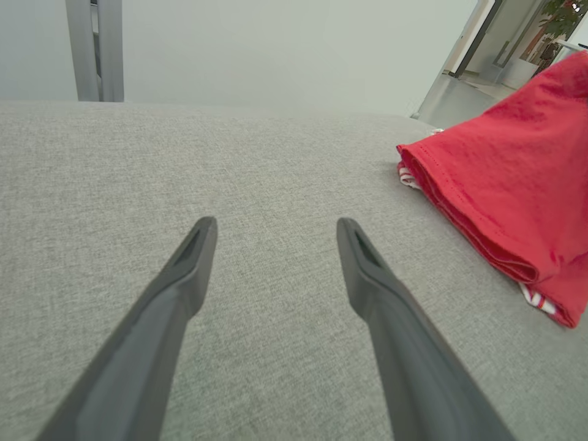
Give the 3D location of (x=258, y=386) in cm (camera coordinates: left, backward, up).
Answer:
(1.4, -12.1, -6.7)

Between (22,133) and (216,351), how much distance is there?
203mm

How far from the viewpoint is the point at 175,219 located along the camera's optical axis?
0.549 feet

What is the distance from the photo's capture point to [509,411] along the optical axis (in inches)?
6.14

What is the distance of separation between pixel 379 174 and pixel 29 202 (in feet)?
0.883

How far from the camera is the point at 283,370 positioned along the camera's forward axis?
12.9 centimetres

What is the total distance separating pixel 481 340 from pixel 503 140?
7.06 inches

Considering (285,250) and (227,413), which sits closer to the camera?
(227,413)

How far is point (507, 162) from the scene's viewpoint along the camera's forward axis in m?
0.264

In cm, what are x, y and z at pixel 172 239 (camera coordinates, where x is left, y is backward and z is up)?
(6.5, -15.6, -1.0)

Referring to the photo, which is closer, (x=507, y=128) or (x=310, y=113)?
(x=507, y=128)

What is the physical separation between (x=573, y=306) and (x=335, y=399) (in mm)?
213

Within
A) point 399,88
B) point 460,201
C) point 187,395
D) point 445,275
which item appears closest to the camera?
point 187,395

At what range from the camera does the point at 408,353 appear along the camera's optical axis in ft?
0.210

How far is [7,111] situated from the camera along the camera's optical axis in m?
0.203

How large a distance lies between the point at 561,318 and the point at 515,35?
4.618 metres

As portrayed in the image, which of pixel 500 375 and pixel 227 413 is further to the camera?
pixel 500 375

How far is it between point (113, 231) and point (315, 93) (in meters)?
0.721

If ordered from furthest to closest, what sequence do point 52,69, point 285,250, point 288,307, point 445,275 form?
point 52,69
point 445,275
point 285,250
point 288,307

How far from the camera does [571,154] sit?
0.848 ft

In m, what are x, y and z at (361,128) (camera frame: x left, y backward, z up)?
(-0.087, -0.391, 0.119)

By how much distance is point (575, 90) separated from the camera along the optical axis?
0.902 feet

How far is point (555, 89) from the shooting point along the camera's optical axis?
10.92 inches
